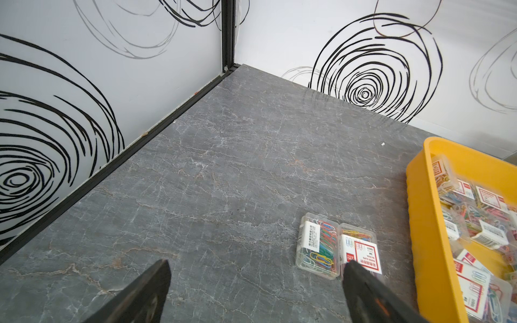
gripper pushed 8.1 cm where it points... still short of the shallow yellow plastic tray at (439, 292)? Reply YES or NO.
NO

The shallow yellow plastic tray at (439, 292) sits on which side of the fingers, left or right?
right

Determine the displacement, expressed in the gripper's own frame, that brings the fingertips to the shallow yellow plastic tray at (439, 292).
19.7 cm to the right; 11.6 cm down; 5.2 cm forward

